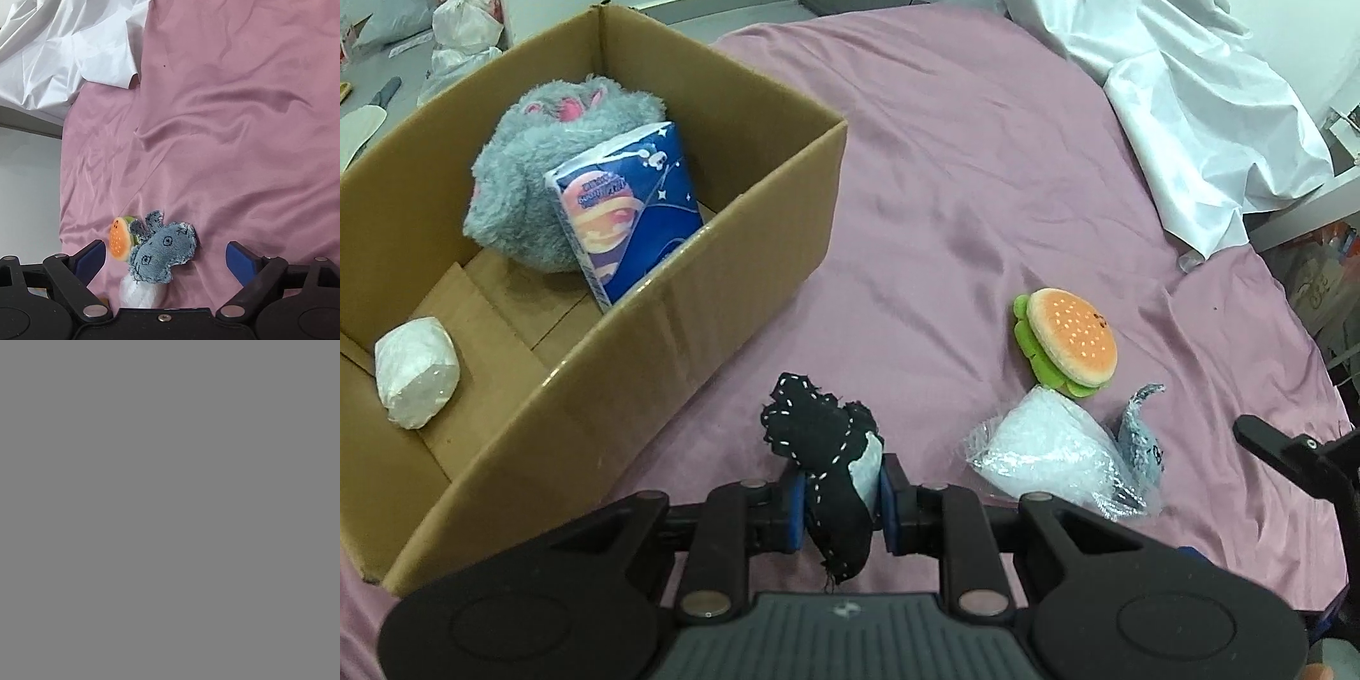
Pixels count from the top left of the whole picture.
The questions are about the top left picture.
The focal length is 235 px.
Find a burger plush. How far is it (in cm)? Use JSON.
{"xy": [119, 238], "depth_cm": 23.5}
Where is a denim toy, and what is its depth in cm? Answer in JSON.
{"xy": [163, 252], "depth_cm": 18.1}
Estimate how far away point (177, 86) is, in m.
0.232
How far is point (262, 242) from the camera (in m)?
0.138
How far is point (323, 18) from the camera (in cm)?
10.9
